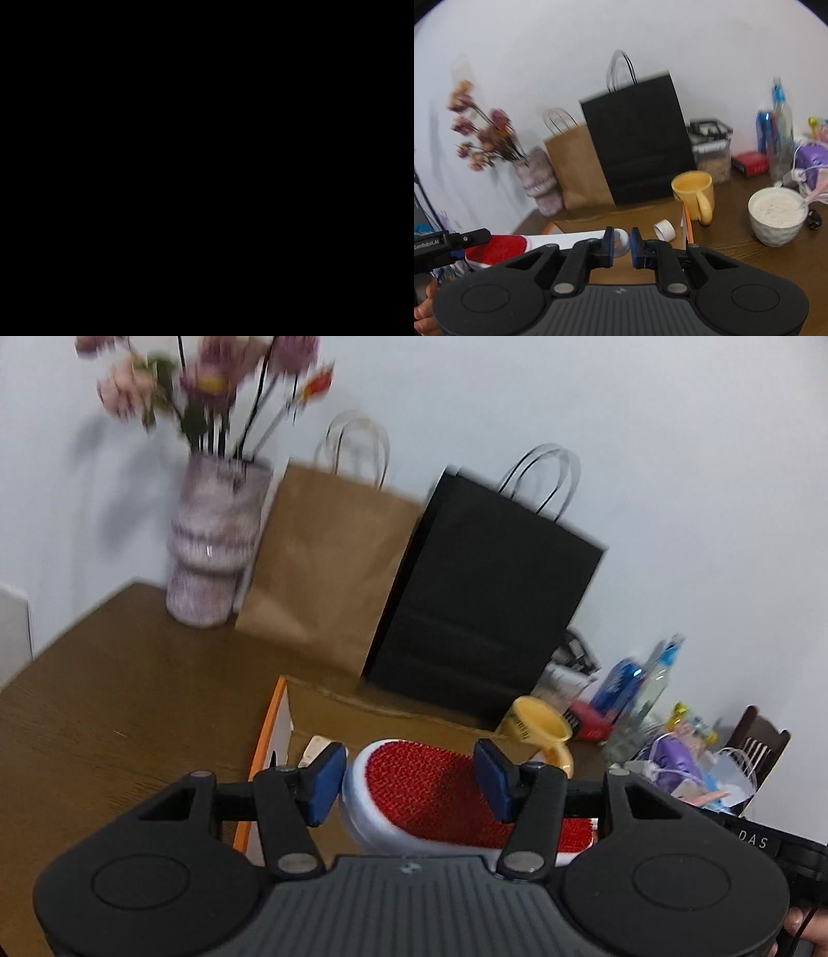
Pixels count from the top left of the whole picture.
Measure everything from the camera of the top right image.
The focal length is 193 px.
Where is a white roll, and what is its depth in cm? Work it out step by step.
Pixel: (664, 229)
Opposite edges: (659, 221), (670, 241)
Apparent size = √((670 - 659)² + (241 - 221)²) = 23 px
True size ≈ 4.5 cm
Depth = focal length × true size / apparent size = 193 × 4.5 / 23 = 37.8 cm
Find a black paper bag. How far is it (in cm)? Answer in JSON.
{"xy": [638, 140], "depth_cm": 48.9}
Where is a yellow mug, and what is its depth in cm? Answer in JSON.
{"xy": [694, 195], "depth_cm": 37.9}
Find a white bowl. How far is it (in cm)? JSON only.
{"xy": [775, 214], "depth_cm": 25.1}
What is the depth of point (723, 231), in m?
0.346
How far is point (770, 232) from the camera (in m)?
0.233
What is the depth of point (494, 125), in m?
0.466
